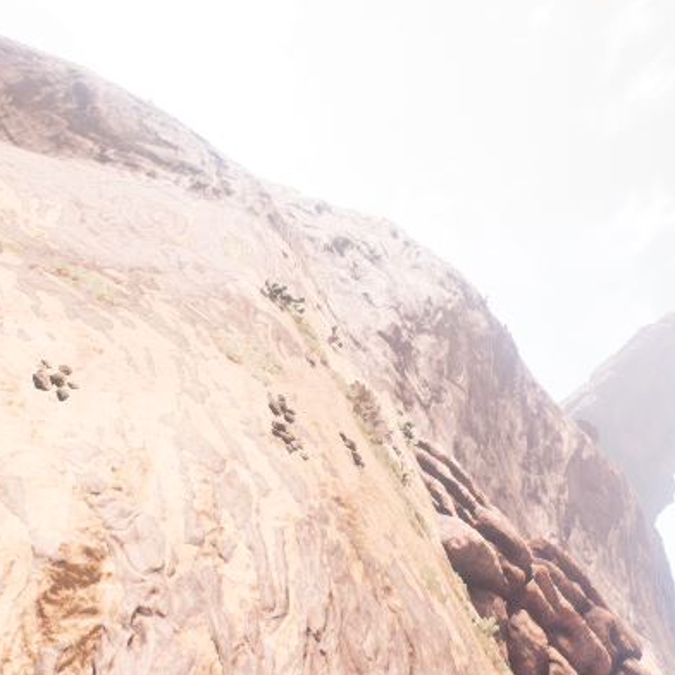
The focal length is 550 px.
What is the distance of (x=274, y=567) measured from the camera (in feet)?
20.9

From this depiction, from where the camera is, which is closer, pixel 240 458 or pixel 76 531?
pixel 76 531

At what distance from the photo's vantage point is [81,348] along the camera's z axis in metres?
6.54

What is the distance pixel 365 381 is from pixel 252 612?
16251 mm

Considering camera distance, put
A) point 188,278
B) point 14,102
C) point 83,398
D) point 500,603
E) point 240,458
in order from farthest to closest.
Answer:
point 14,102
point 500,603
point 188,278
point 240,458
point 83,398

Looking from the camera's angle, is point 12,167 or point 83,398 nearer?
point 83,398

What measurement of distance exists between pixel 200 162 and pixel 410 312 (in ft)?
51.5

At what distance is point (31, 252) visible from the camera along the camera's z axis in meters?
9.10

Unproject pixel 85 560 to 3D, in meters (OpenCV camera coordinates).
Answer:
(-1.80, 1.59, 4.39)

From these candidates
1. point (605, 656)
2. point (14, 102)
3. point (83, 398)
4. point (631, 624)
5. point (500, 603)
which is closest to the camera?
point (83, 398)

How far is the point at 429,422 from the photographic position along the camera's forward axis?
26.9 meters

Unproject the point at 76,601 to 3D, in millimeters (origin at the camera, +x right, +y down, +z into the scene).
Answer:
(-1737, 1759, 4124)

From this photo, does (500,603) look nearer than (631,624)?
Yes

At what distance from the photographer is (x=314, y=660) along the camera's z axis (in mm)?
6127

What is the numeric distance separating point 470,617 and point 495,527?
5.24 meters

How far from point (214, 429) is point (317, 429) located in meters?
3.38

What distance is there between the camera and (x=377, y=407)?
56.3 feet

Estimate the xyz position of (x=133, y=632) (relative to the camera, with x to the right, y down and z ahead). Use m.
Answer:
(-1.45, 2.11, 4.40)

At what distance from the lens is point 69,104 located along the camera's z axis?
21.0 metres

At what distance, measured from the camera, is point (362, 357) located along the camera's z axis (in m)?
23.8

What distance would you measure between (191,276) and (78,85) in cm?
1421

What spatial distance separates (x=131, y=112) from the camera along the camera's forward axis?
21778 millimetres

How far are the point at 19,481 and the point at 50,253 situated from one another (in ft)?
20.9
